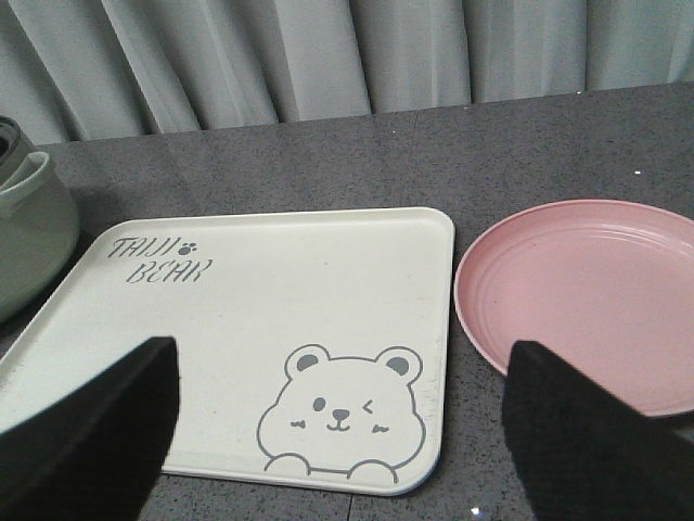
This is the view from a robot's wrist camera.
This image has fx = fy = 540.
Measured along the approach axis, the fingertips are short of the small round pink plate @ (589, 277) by 0.27 metres.
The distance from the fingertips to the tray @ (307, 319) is 0.33 metres.
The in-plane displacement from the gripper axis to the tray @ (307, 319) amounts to 0.03 metres left and 0.15 metres down.
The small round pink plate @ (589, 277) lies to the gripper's right.
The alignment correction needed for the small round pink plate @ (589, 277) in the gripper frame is 0.19 metres right and 0.10 metres down.
